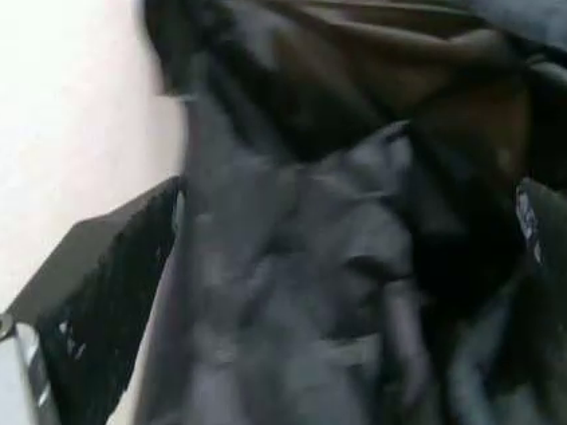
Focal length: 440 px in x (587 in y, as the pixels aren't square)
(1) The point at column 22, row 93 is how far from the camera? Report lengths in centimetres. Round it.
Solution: 25
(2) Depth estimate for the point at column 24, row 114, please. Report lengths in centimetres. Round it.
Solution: 25
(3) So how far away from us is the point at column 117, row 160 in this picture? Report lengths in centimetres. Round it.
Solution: 27
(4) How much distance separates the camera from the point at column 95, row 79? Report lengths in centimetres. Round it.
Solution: 25
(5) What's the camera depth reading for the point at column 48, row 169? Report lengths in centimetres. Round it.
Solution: 26
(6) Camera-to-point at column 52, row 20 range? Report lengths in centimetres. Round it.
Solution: 24
